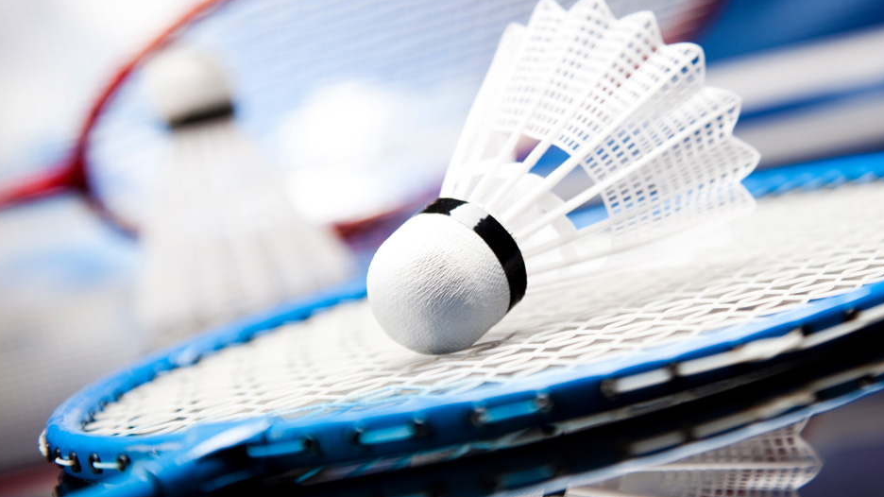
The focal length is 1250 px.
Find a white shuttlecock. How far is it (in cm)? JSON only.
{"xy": [577, 127], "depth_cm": 26.1}
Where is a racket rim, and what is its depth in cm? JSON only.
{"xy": [604, 371], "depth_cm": 19.4}
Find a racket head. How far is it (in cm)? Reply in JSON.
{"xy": [612, 371], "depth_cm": 19.4}
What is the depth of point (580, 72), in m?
0.26
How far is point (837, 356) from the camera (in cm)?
21.2
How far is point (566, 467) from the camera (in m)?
0.20
